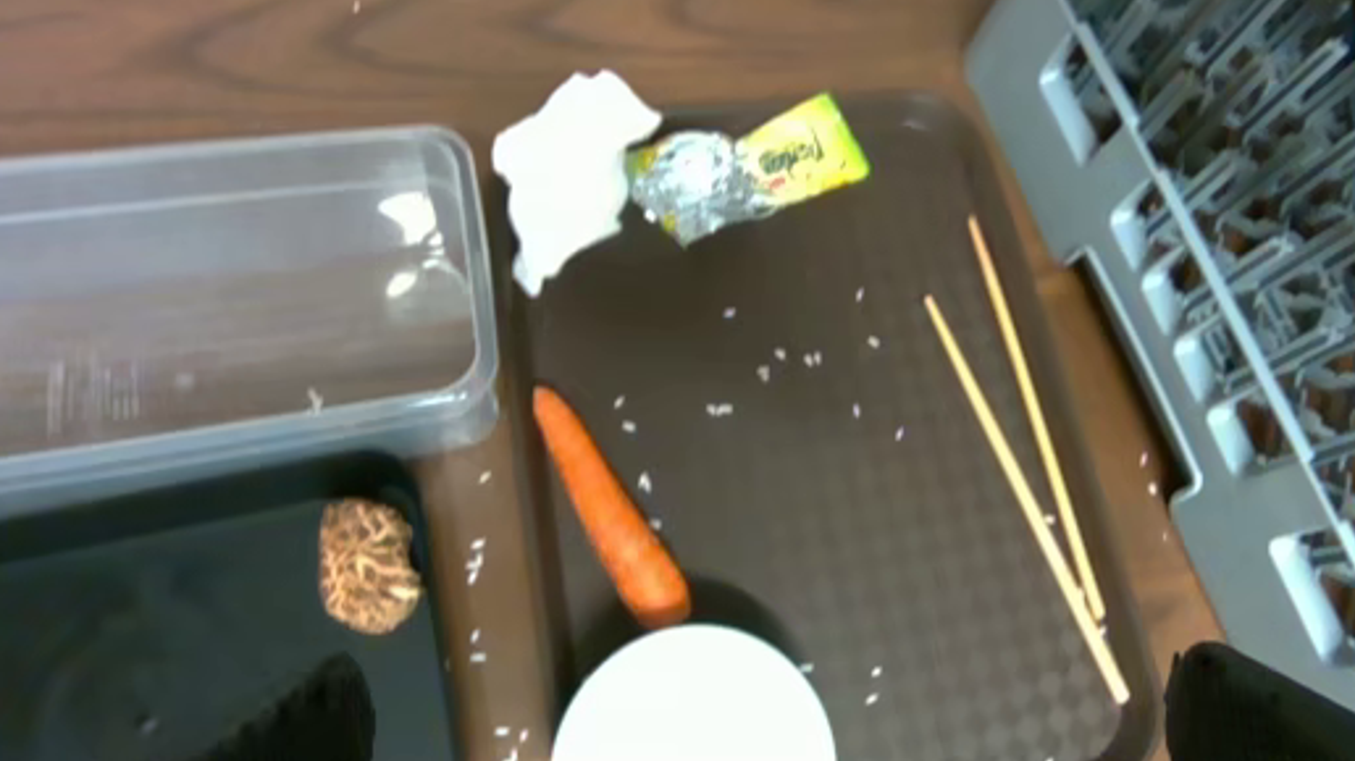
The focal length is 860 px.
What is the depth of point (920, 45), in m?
0.565
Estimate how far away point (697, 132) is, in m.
0.511
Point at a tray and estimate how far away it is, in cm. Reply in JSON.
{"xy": [854, 547], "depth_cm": 44.5}
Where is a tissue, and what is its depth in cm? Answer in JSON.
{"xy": [558, 153], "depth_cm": 46.1}
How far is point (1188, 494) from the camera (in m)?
0.463
